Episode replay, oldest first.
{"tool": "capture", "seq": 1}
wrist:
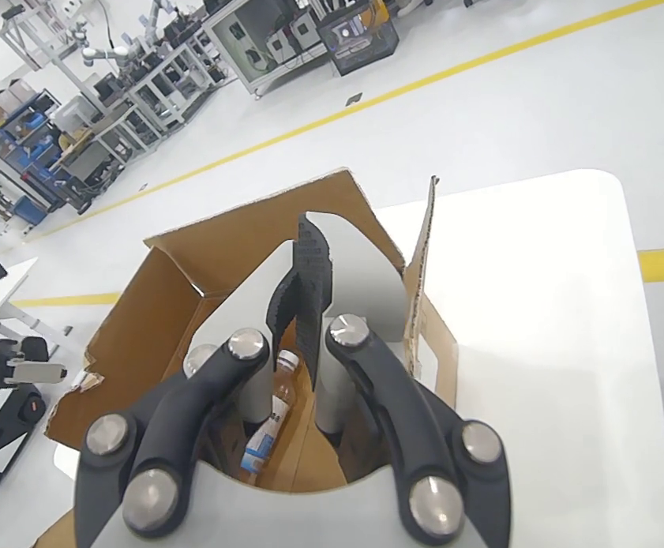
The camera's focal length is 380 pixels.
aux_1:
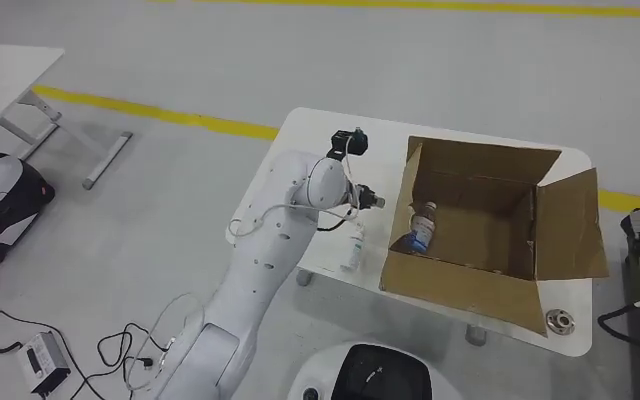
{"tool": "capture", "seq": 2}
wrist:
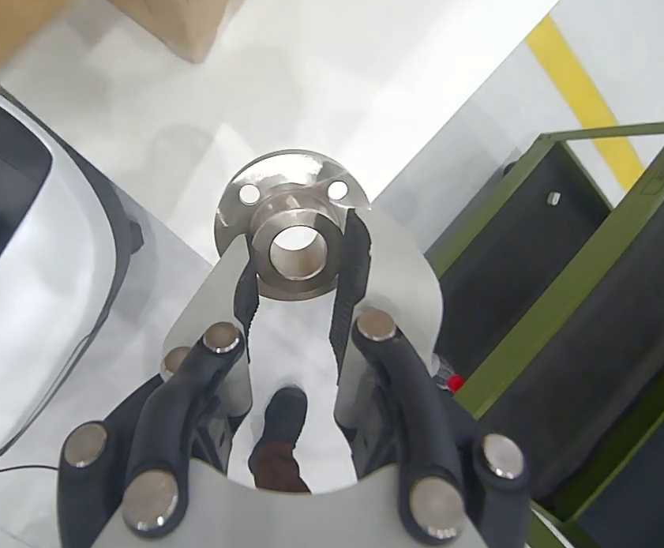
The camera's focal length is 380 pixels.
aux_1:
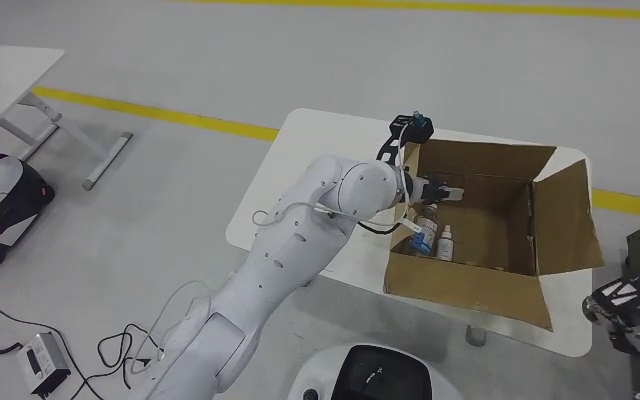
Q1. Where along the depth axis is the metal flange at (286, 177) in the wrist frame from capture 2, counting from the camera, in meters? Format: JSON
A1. {"value_m": 0.12}

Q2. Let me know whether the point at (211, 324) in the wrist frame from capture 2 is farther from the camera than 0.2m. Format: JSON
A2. {"value": false}

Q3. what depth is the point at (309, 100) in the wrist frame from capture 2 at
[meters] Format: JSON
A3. {"value_m": 0.29}

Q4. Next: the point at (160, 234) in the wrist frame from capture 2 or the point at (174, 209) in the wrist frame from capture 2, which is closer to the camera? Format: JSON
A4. {"value": "point at (174, 209) in the wrist frame from capture 2"}

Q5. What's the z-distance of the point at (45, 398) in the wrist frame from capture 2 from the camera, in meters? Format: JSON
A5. {"value_m": 0.59}

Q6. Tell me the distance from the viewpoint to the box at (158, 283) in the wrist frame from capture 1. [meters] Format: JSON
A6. {"value_m": 0.46}

